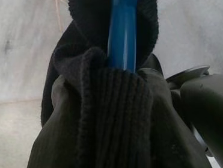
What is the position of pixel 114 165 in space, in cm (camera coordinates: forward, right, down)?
(6.8, 0.1, 2.3)

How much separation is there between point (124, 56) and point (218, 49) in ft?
1.998

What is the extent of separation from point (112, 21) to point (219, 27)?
609 mm

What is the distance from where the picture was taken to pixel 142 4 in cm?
7.9

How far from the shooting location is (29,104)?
2.137 ft

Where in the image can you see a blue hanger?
(125, 18)

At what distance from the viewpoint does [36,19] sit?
623mm

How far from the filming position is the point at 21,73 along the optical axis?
0.640 meters

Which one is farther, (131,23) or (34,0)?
(34,0)

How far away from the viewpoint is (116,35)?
7.6 cm

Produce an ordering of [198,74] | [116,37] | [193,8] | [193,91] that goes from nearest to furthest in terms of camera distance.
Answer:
[116,37], [193,91], [198,74], [193,8]

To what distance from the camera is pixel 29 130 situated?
0.660 metres

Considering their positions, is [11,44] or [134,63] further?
[11,44]

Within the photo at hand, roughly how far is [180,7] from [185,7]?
1.2 cm

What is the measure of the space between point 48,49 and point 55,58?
1.866 feet

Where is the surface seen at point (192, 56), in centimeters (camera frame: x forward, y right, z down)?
(62.2, 20.2, -7.0)

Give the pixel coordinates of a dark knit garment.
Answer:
(108, 133)

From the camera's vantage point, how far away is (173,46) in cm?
62.1

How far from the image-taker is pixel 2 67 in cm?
64.1
